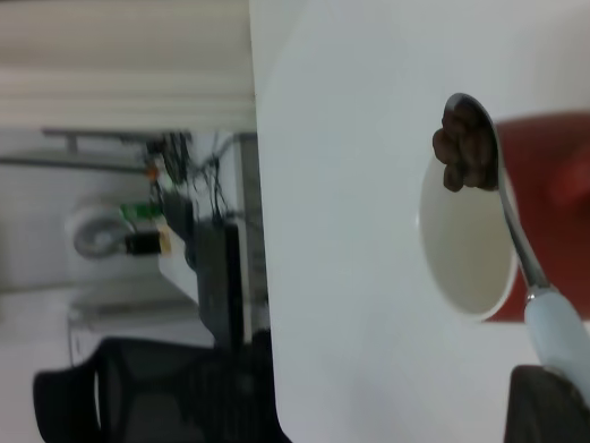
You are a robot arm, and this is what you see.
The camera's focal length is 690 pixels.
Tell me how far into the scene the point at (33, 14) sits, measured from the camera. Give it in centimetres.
78.0
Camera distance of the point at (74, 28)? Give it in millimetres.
792
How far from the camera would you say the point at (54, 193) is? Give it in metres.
2.608
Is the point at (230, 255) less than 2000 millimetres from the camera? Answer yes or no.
Yes.
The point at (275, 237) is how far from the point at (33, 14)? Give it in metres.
0.367
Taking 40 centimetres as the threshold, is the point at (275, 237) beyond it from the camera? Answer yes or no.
Yes.
